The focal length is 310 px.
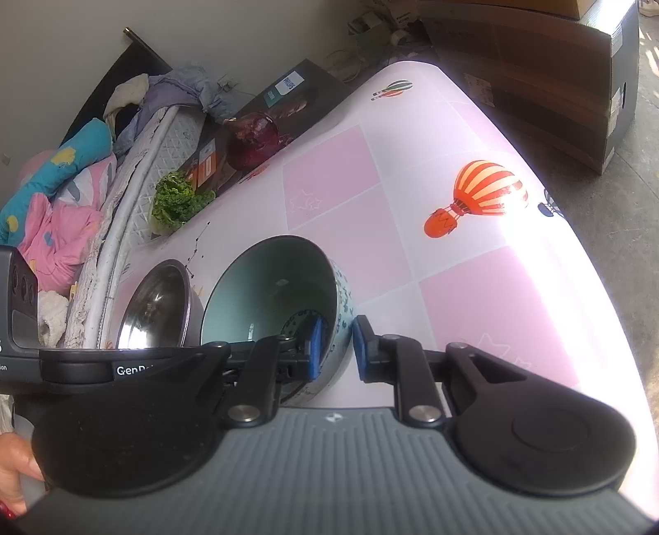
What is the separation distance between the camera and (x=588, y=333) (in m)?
0.13

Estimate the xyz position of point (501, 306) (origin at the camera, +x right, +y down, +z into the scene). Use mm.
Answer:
(97, 32, 159)

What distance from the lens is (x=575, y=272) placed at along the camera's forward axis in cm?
15.6

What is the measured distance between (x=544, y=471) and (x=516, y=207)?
0.20 m

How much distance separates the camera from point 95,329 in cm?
51.8

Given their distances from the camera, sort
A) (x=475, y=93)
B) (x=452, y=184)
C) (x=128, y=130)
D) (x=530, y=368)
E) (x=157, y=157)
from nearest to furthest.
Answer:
(x=530, y=368), (x=452, y=184), (x=475, y=93), (x=157, y=157), (x=128, y=130)

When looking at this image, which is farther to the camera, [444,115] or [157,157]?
[157,157]

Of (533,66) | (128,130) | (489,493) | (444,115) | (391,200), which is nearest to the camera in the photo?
(489,493)

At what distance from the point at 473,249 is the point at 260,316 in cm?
14.7

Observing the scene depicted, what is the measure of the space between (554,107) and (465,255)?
675 millimetres

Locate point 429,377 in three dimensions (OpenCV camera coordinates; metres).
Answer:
(0.024, 0.032, 0.072)

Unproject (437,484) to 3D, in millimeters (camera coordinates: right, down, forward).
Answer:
(16, 37, 37)

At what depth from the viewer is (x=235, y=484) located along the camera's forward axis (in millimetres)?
37

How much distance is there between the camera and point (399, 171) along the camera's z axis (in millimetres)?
252

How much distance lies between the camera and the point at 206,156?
0.69 m

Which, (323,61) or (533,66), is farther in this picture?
(323,61)

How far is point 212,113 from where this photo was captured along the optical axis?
1.42 meters

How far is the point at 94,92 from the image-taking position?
3.920 ft

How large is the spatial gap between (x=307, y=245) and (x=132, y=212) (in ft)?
2.77

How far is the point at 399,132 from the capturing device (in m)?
0.28

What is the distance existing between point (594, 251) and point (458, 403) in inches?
28.05

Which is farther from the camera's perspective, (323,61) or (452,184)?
(323,61)

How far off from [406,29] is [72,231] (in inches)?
59.17
